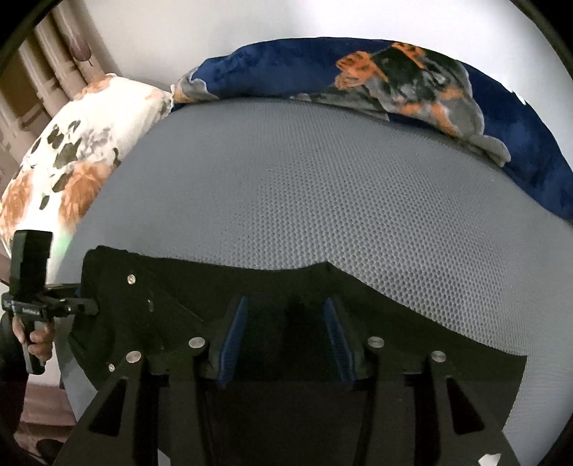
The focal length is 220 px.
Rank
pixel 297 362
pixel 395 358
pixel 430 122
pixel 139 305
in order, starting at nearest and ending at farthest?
pixel 395 358 → pixel 297 362 → pixel 139 305 → pixel 430 122

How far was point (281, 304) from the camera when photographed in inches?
7.13

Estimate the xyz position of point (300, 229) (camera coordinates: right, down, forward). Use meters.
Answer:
(0.015, -0.015, 0.225)

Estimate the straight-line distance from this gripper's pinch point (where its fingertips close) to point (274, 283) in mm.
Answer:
63

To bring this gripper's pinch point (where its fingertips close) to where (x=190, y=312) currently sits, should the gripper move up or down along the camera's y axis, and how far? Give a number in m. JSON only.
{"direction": "down", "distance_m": 0.027}

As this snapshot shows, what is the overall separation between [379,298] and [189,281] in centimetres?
17.6

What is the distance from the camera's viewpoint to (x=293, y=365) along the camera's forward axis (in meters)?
0.157

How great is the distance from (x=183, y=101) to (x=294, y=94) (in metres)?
0.281

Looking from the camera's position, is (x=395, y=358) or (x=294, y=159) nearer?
(x=395, y=358)

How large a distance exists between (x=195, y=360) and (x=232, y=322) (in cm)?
2.7

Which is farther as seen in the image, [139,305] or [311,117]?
[311,117]

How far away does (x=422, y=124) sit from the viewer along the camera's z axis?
25.2cm

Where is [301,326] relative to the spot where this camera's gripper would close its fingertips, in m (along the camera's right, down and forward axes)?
(0.012, 0.031, 0.041)

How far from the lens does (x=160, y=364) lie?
64 mm

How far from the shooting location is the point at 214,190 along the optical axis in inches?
10.64

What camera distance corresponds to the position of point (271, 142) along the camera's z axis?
0.292m

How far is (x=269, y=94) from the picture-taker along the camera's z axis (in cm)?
33.8

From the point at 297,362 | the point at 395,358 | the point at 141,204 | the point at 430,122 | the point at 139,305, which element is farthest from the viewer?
the point at 141,204

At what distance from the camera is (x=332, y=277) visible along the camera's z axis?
0.588 ft

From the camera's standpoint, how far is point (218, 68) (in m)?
0.312

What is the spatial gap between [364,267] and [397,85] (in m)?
0.254

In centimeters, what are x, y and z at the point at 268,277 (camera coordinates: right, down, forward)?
(-1.6, 3.0, 19.5)

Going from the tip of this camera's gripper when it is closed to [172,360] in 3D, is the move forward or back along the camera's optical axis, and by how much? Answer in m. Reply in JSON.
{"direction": "back", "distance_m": 0.062}

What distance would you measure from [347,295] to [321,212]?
96 millimetres

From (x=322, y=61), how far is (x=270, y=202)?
231 mm

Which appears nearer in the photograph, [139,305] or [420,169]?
[139,305]

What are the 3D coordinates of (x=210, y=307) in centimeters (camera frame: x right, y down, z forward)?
(-6.8, 5.7, 18.6)
